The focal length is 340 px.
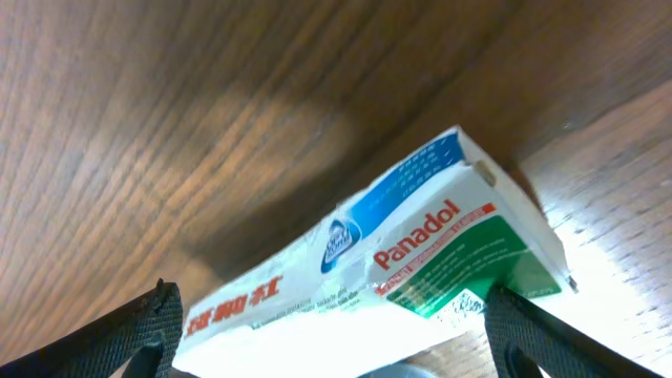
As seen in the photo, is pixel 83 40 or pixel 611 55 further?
pixel 83 40

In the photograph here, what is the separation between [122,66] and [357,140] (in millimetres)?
87

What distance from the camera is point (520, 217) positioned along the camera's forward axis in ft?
0.271

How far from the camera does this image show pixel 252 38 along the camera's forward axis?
0.337ft

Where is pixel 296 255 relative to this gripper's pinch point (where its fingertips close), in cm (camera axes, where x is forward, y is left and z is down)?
(2.2, 1.2, -1.2)

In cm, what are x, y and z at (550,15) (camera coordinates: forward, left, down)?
(8.1, -5.2, -4.1)

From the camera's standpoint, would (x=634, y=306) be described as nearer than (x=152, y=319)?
No

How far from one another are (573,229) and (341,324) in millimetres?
75

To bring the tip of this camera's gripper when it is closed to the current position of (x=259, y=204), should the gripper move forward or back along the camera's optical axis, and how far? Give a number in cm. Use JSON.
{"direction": "forward", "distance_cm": 3.2}

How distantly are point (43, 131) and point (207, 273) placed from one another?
0.298 feet

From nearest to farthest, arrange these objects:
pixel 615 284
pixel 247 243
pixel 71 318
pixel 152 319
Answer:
pixel 152 319
pixel 615 284
pixel 247 243
pixel 71 318

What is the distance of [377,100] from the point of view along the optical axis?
0.328ft

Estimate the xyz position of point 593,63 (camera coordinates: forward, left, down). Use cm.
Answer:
(8.3, -6.4, -3.0)

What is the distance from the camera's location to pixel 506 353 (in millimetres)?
85

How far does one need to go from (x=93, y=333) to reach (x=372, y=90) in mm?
88

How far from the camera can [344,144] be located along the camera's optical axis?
0.108 metres

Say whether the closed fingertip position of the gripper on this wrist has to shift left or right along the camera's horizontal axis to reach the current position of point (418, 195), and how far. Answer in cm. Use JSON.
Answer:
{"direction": "right", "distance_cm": 2.1}

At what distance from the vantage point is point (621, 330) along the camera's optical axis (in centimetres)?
10.8

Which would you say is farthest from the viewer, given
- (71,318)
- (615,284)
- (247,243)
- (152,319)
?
(71,318)

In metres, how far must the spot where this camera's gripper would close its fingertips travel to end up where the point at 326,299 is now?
0.005

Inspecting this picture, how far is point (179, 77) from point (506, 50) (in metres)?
0.100

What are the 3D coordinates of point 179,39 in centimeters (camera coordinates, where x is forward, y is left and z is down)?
(10.9, 5.0, -4.8)

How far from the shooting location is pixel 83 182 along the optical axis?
148mm

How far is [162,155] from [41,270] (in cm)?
12.3

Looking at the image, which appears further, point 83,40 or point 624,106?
point 83,40

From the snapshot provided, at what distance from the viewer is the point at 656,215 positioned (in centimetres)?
9.2

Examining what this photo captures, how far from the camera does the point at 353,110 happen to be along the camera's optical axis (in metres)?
0.103
